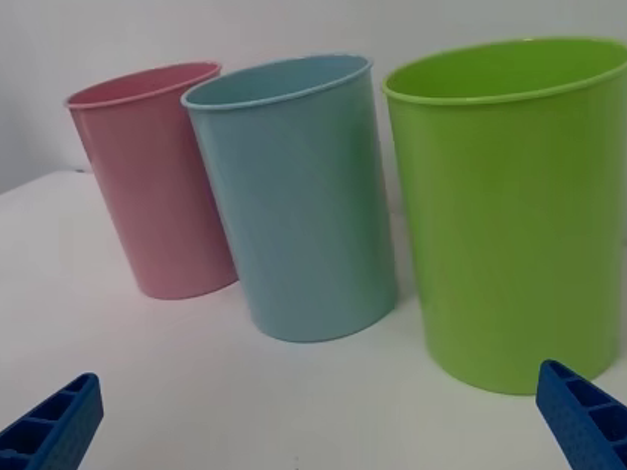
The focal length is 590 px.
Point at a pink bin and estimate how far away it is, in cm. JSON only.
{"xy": [146, 158], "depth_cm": 57.0}
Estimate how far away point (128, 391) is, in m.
0.508
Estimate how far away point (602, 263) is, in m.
0.383
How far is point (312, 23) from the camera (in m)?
0.678
